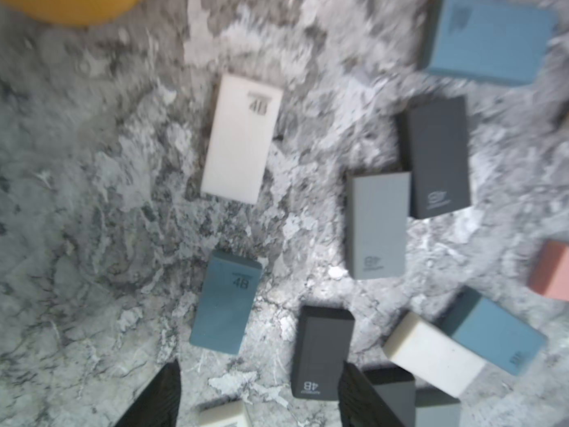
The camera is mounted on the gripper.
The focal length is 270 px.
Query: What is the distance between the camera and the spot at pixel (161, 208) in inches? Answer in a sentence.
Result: The z-distance from the camera to the spot at pixel (161, 208) is 4.7 inches.
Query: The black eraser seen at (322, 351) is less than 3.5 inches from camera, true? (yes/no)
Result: no
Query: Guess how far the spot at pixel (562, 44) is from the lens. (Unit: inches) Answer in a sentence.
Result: The depth at the spot at pixel (562, 44) is 5.1 inches.
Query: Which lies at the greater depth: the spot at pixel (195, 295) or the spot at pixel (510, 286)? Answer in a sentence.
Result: For the spot at pixel (195, 295) versus the spot at pixel (510, 286), the deeper object is the spot at pixel (510, 286).
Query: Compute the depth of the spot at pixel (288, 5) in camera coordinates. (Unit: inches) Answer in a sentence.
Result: The depth at the spot at pixel (288, 5) is 4.3 inches.
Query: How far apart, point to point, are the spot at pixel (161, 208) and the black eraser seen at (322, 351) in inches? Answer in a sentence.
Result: The distance from the spot at pixel (161, 208) to the black eraser seen at (322, 351) is 3.9 inches.
